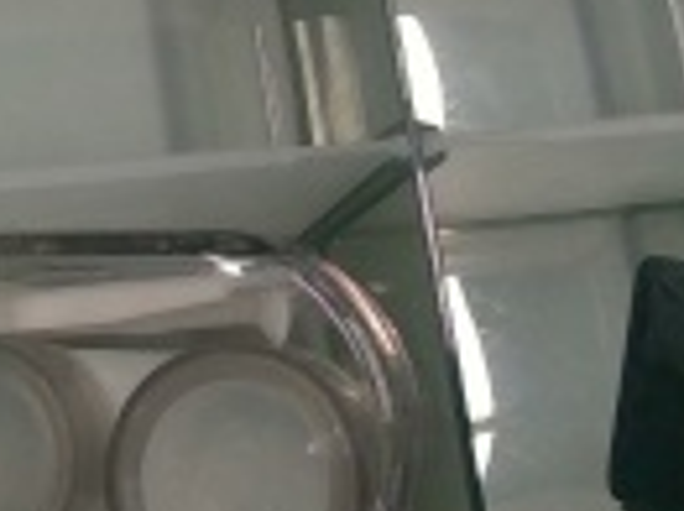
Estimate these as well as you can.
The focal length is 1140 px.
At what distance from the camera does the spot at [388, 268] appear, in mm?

128mm

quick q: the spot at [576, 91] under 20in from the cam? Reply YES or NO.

YES

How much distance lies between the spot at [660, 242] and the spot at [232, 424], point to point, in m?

0.099m

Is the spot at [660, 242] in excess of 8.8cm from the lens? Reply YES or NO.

YES

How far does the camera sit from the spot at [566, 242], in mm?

168mm

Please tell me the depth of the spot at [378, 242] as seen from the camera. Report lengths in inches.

5.1in

